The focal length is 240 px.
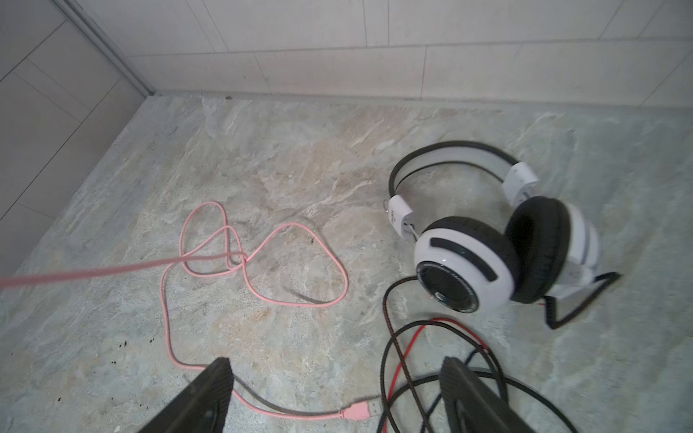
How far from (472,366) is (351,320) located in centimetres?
14.1

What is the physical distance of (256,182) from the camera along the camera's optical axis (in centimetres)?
44.5

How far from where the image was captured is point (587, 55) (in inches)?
13.11

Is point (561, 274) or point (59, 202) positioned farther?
point (59, 202)

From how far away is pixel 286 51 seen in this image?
18.41 inches

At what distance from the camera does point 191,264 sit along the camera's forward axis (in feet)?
1.325

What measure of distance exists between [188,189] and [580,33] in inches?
25.30

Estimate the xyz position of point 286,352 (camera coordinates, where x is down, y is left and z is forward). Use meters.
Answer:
(0.144, 0.061, 0.315)

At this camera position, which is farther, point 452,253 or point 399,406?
point 399,406

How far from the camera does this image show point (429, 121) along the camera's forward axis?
412 mm

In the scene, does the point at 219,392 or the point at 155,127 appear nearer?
the point at 219,392

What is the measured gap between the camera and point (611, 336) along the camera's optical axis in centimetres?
25.0

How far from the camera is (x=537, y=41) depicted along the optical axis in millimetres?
338

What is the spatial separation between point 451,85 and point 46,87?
83.6cm

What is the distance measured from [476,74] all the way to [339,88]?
246 mm

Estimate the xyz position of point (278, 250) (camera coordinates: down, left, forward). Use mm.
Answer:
(26, 86, 377)

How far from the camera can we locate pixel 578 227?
20.7 cm
